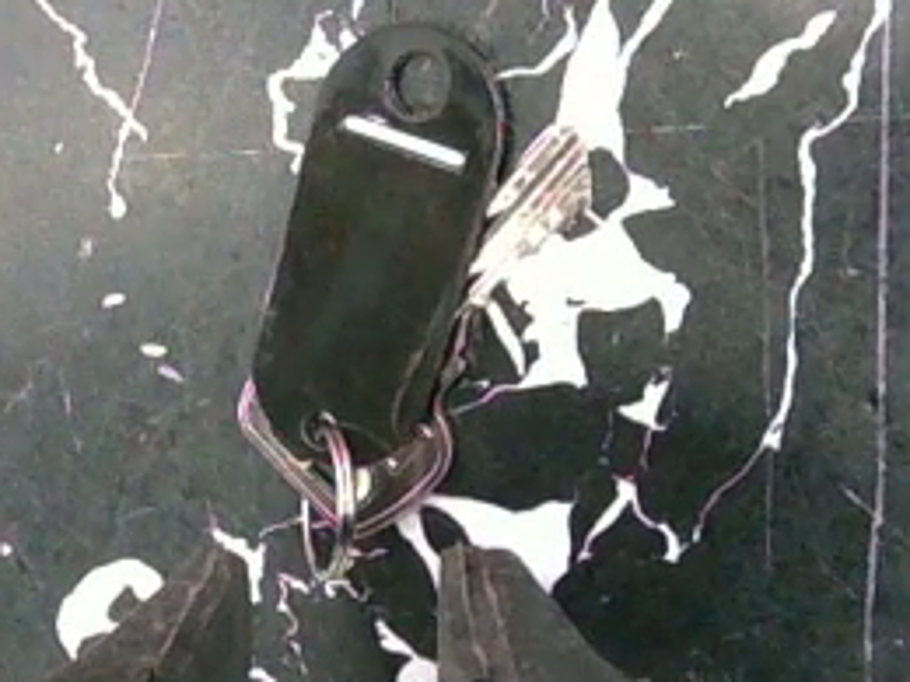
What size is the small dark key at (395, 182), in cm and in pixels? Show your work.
Real size ≈ 4.4 cm
Edge pixels: (336, 426), (434, 28)
Apparent size = sqrt((434 - 336)^2 + (426 - 28)^2) = 410 px
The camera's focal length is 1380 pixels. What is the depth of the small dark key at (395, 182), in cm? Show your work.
Depth = focal length * real size / apparent size = 1380 * 4.4 / 410 = 14.8 cm
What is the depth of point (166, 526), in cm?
17.3
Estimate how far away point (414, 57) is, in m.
0.144
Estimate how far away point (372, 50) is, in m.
0.145
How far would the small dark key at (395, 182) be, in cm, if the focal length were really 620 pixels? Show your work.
Depth = focal length * real size / apparent size = 620 * 4.4 / 410 = 6.7 cm
